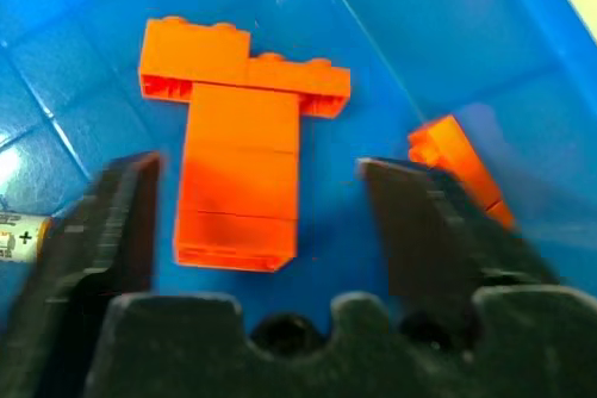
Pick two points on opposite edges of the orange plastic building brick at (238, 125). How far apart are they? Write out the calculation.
Actual span ~ 5.9 cm
Edge pixels: (220, 267), (249, 46)
Apparent span = sqrt((249 - 220)**2 + (267 - 46)**2) = 223 px
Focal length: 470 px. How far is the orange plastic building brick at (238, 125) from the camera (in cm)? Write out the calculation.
Distance from the camera = focal length * actual span / apparent span = 470 * 5.9 / 223 = 12.4 cm
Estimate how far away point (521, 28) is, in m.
0.10
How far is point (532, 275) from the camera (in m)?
0.06
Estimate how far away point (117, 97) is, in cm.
14.0
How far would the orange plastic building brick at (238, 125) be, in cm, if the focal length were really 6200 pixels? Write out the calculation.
Distance from the camera = focal length * actual span / apparent span = 6200 * 5.9 / 223 = 164.0 cm
